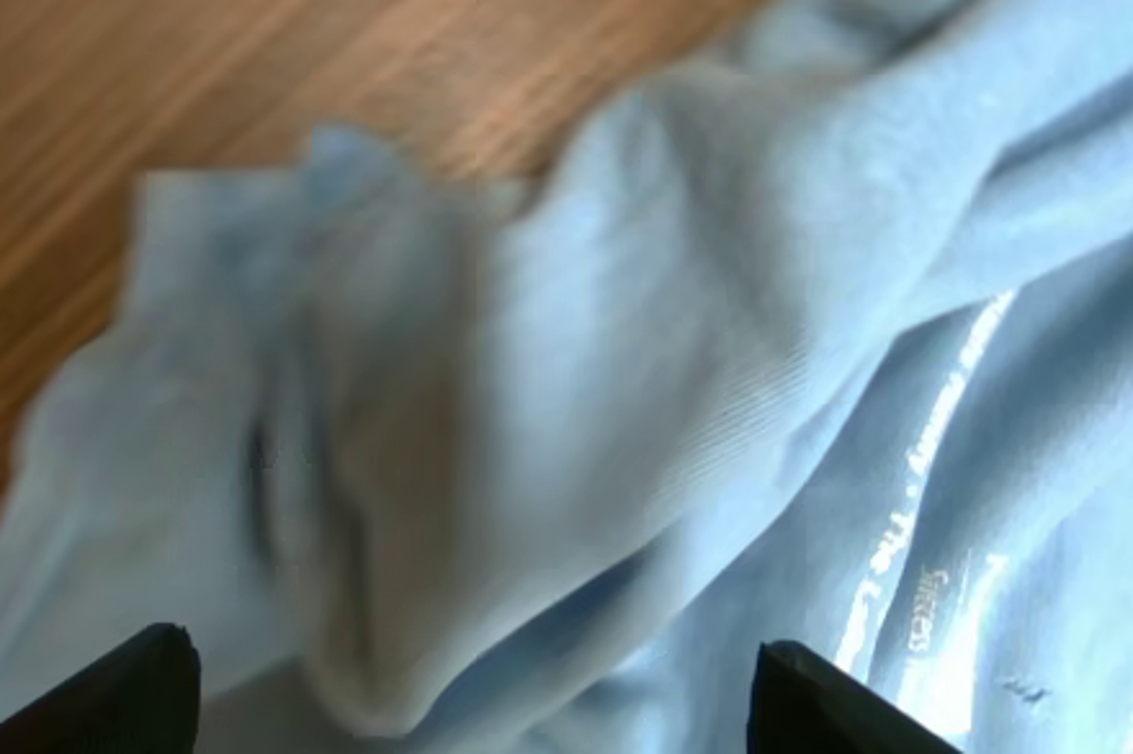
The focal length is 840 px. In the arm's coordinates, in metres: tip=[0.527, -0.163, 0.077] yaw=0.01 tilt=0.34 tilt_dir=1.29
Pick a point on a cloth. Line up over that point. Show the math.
Cloth: pixel (485, 438)
Where the gripper would land: (436, 500)
Error right in the picture ≈ 0.009 m
Error up in the picture ≈ 0.013 m
Picture right, in the arm's axes = (cos(yaw), sin(yaw)) = (cos(0.01), sin(0.01)) = (1.000, 0.010)
Picture up, in the arm's axes = (-sin(yaw), cos(yaw)) = (-0.010, 1.000)
Move = error right * picture right + error up * picture up = 0.009 * (1.000, 0.010) + 0.013 * (-0.010, 1.000) = (0.009, 0.013) m
New position = tip + move = (0.527, -0.163) + (0.009, 0.013) = (0.536, -0.150) m
Length of the move = sqrt(0.009^2 + 0.013^2) = 0.016 m
Lined up to begin with (within 0.02 m)? 0.016 < 0.02, so yes
